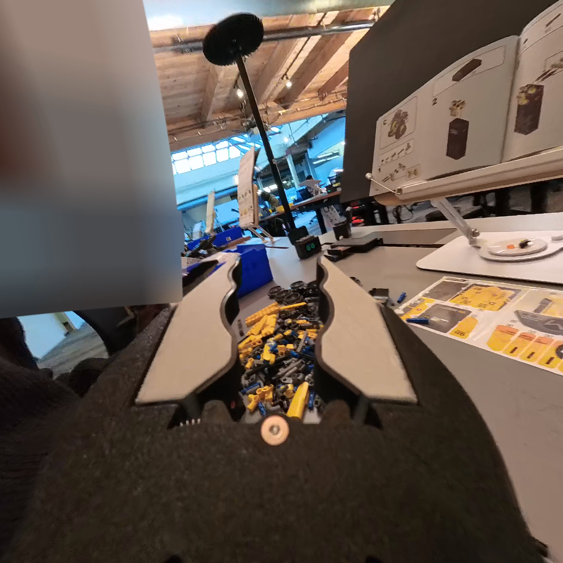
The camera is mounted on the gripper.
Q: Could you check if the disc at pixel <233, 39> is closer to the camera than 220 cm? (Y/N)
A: Y
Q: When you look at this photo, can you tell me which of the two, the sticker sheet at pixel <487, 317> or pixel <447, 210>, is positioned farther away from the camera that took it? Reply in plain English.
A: Given the sticker sheet at pixel <487, 317> and pixel <447, 210>, the farther one from the lens is pixel <447, 210>.
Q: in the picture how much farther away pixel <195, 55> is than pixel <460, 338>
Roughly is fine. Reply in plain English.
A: Relative to the camera, pixel <195, 55> is deeper than pixel <460, 338> by 345 cm.
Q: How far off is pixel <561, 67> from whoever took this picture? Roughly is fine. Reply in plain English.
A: Pixel <561, 67> appears at a camera distance of 21 cm.
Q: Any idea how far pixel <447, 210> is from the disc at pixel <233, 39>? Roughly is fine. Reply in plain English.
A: The segment joining pixel <447, 210> and the disc at pixel <233, 39> has a length of 184 cm.
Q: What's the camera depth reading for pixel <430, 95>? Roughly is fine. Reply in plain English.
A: Looking through the camera, pixel <430, 95> is about 31 cm away.
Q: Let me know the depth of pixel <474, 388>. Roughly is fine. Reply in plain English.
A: The estimated depth of pixel <474, 388> from the camera is 19 cm.
